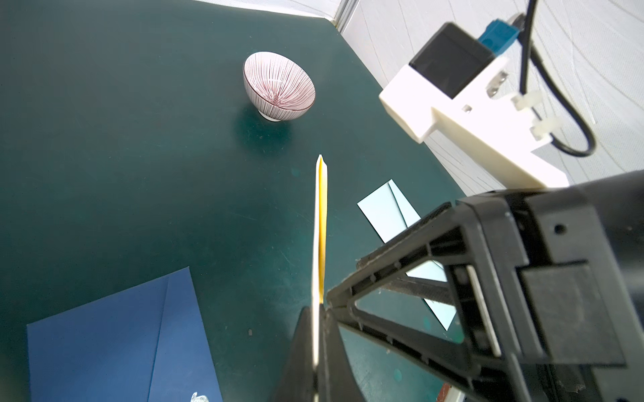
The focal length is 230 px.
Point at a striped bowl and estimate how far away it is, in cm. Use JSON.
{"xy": [280, 89], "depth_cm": 38.3}
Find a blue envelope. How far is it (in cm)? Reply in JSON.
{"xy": [124, 348], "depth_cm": 18.6}
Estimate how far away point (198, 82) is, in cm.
34.1
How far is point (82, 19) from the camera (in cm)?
30.6
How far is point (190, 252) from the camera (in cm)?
23.7
